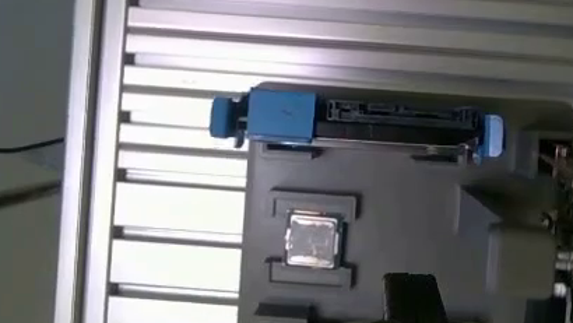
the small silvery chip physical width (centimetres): 3
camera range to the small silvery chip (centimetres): 36
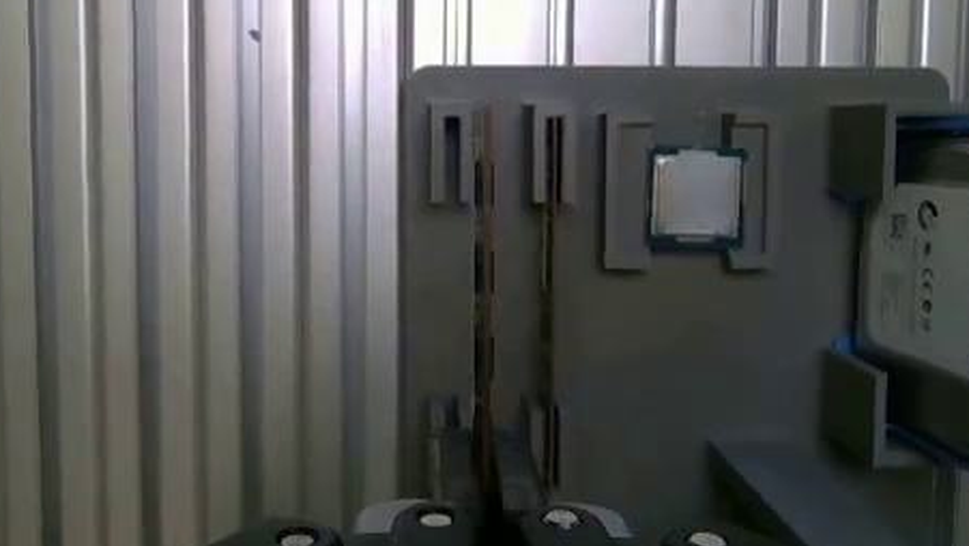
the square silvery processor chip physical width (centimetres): 3
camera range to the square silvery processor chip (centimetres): 31
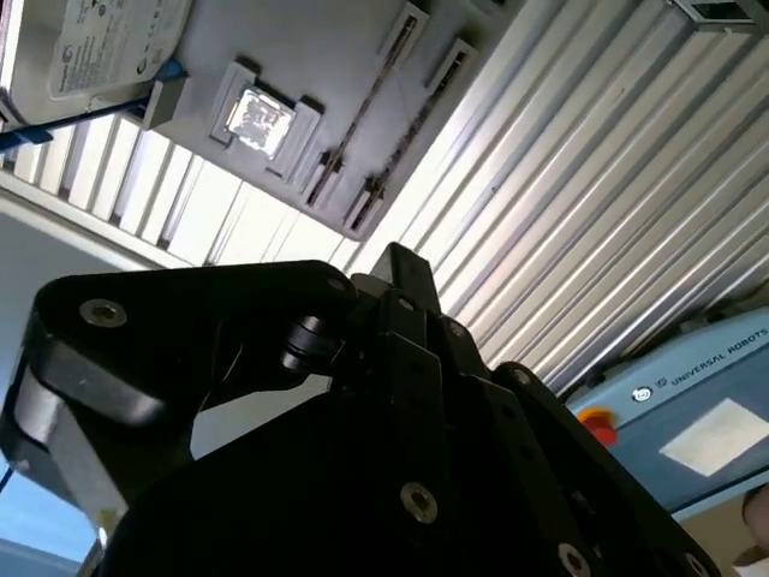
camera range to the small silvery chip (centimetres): 31
